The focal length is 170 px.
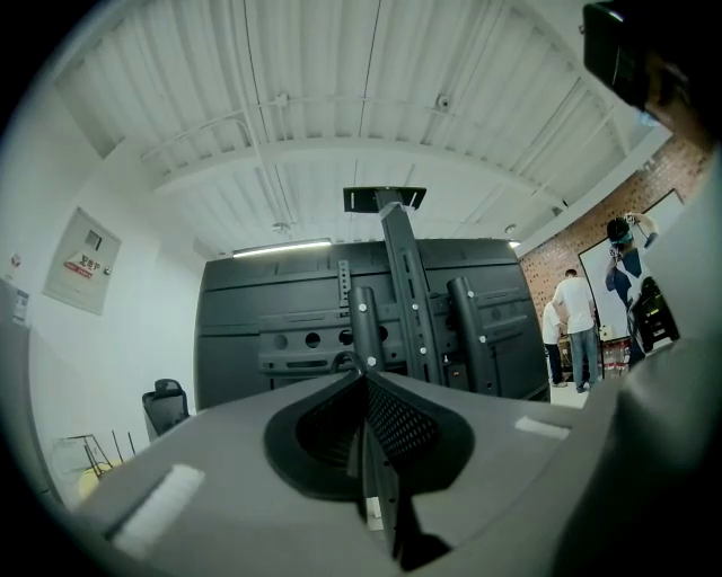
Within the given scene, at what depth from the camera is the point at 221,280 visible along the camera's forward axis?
1.471 ft

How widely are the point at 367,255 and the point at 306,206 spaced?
5.402 ft

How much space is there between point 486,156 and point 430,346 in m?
2.074

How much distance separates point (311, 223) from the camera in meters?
2.046

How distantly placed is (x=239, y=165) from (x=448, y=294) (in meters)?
1.618

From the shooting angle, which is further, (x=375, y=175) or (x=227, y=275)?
(x=375, y=175)

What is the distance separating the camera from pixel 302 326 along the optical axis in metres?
0.325

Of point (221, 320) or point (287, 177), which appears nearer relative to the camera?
point (221, 320)

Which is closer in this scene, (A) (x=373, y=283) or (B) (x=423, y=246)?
(A) (x=373, y=283)

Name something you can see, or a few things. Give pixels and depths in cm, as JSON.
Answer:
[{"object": "screen stand", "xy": [403, 283], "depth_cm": 35.8}]

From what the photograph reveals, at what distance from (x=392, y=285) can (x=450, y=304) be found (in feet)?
0.535

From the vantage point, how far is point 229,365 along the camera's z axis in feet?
1.163

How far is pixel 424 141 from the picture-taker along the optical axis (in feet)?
3.793

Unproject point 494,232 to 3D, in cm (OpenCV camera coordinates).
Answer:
(244.8, -103.3, 257.1)

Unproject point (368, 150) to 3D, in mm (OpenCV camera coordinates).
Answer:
(54, -1072, 1100)

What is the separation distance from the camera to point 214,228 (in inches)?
67.26

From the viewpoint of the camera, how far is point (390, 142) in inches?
44.97

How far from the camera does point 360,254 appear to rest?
0.500 metres
